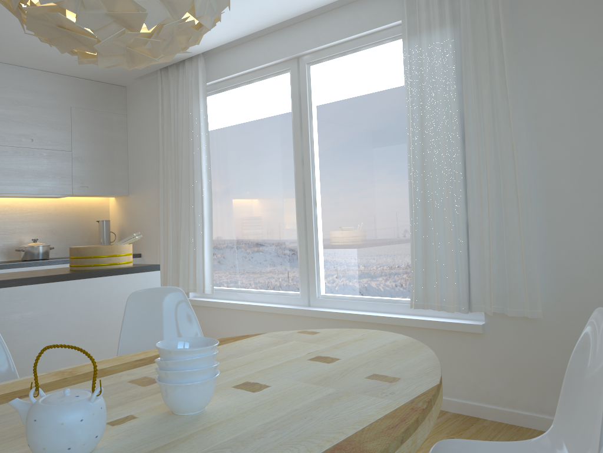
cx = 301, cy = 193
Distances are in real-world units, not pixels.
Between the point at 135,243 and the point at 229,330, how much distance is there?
5.20 feet

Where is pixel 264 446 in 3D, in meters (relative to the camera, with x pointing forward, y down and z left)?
(1.02, 0.49, 0.07)

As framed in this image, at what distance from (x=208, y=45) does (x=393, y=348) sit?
11.0 feet

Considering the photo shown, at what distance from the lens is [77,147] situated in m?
5.05

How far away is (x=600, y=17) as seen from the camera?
2.66 m

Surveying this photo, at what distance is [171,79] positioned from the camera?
4.89 m

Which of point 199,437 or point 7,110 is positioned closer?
point 199,437

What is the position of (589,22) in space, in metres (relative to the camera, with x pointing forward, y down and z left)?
(2.70, -0.89, -1.49)

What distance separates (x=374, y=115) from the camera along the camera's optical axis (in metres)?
3.64

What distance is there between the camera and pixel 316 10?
3858 mm

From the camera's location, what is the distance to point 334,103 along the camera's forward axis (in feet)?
12.7

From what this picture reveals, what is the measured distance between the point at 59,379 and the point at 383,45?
288 cm

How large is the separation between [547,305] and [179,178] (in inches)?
125

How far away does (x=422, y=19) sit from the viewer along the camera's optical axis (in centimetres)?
323

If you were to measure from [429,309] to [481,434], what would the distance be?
77cm

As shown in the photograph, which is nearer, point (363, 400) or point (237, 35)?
point (363, 400)

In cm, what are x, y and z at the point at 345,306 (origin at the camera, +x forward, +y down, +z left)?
(372, 80, -31)

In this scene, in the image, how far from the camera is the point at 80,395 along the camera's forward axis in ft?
3.40

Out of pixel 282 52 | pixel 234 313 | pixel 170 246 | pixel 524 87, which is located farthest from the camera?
pixel 170 246

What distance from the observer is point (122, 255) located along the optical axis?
323 centimetres

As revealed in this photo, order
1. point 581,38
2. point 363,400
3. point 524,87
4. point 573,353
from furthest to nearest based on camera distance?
point 524,87 > point 581,38 > point 573,353 > point 363,400

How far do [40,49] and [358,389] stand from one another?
4110 mm

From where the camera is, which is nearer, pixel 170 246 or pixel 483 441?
pixel 483 441
